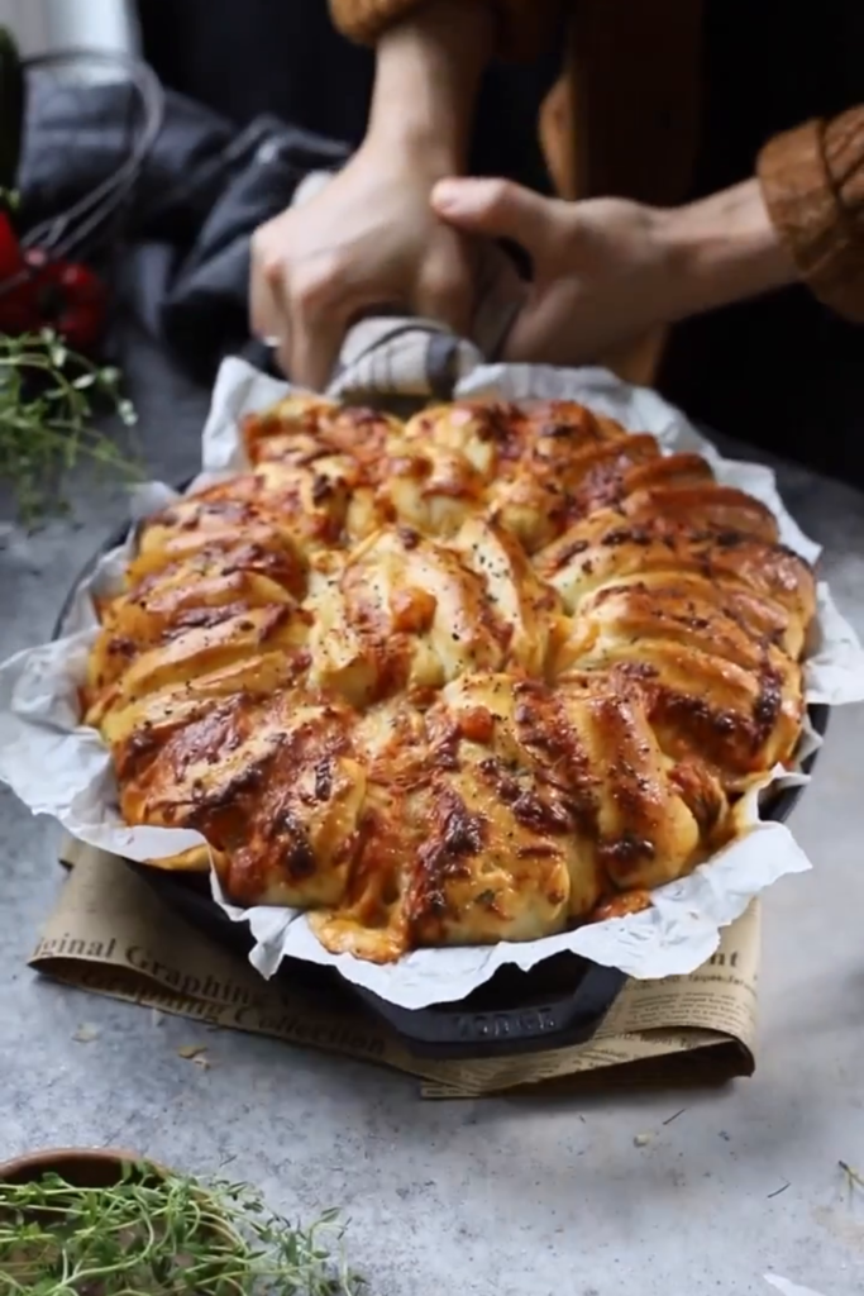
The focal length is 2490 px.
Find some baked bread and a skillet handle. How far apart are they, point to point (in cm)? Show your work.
Baked bread: at (453, 670), depth: about 94.6 cm
Skillet handle: at (505, 1023), depth: about 86.5 cm
Gap in the image plane: about 12.3 cm
Depth gap = 94.6 - 86.5 = 8.1 cm
Straight-line distance = sqrt(gap in the image plane^2 + depth gap^2) = sqrt(12.3^2 + 8.1^2) = 14.7 cm
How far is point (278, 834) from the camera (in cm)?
89.1
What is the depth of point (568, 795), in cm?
90.2
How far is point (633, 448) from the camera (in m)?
1.057
